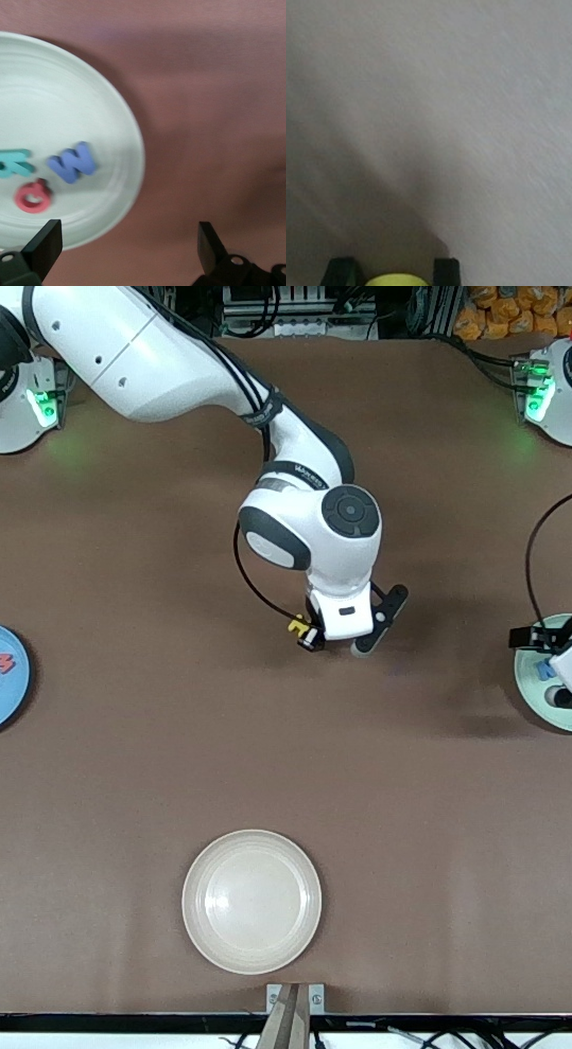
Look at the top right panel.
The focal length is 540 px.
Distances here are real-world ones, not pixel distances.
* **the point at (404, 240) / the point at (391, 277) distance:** 1.1 cm
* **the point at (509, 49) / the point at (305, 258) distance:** 8.5 cm
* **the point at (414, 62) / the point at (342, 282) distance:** 6.3 cm
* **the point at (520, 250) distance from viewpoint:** 16.6 cm
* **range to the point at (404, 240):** 16.2 cm
